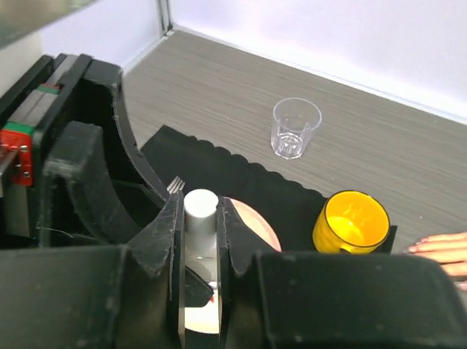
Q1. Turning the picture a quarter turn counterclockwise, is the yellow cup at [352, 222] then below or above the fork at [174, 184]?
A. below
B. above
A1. B.

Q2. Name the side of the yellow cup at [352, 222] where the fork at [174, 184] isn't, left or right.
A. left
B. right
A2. B.

